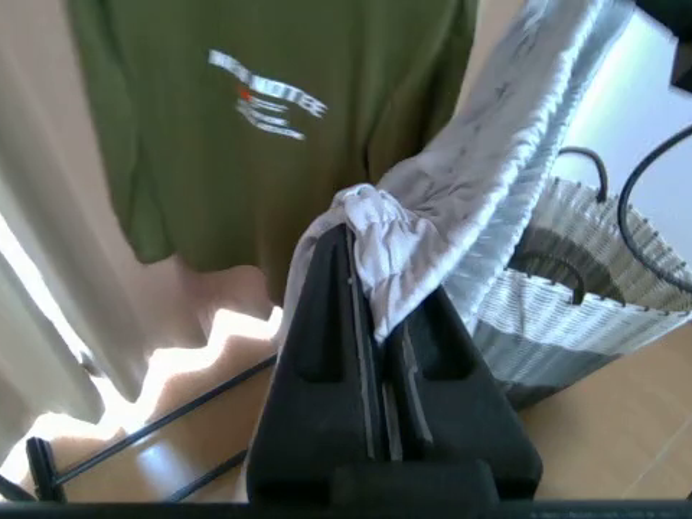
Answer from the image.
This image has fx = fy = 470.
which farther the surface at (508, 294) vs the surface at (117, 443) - the surface at (117, 443)
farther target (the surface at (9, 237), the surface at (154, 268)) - the surface at (154, 268)
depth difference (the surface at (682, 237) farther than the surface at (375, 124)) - 746 millimetres
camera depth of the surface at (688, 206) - 1238 millimetres
